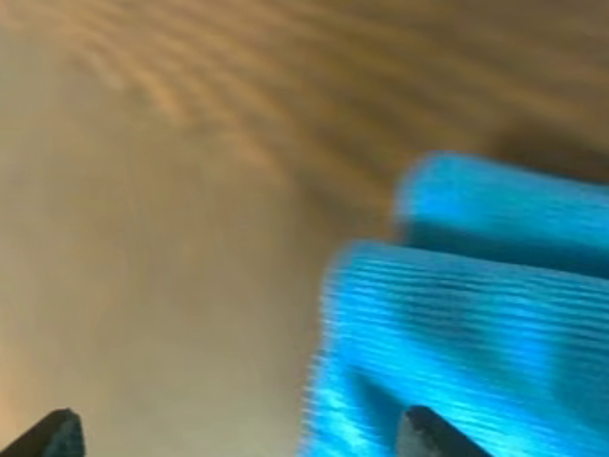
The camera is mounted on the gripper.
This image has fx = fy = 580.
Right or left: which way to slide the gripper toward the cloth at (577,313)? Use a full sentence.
From the hand's current position, the cloth at (577,313) is to the right.
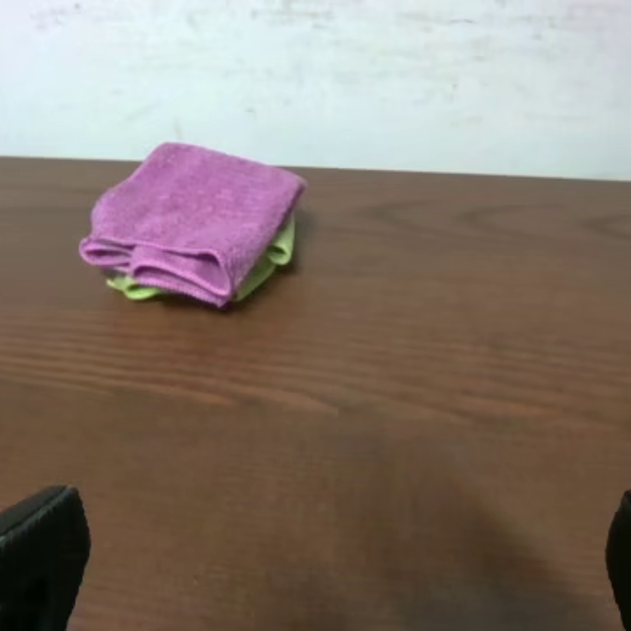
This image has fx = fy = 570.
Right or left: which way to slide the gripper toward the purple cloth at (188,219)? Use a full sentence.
From the hand's current position, the purple cloth at (188,219) is to the left.
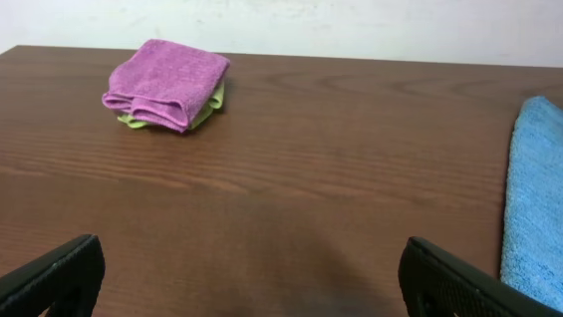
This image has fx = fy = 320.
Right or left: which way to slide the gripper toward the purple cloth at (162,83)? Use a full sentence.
From the hand's current position, the purple cloth at (162,83) is to the left.
